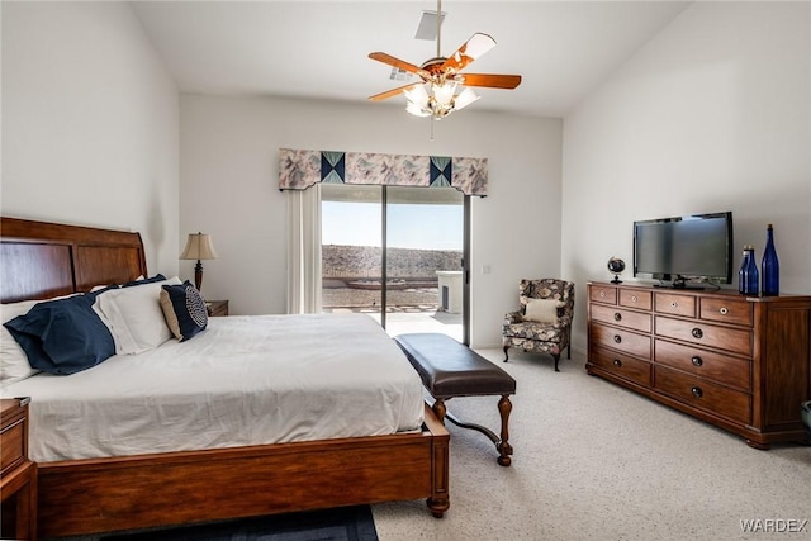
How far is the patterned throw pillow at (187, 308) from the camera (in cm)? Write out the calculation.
Edge pixels: (164, 284), (184, 341)
Real size ~ 38.5 cm
Size in the image = sqrt((184 - 164)**2 + (341 - 284)**2) = 60 px
Focal length ~ 410 px
Distance from the camera = focal length * real size / size in the image = 410 * 38.5 / 60 = 263.1 cm
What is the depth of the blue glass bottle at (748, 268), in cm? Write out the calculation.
Edge pixels: (749, 246), (748, 296)
Real size ~ 34.2 cm
Size in the image = sqrt((749 - 748)**2 + (296 - 246)**2) = 50 px
Distance from the camera = focal length * real size / size in the image = 410 * 34.2 / 50 = 280.4 cm
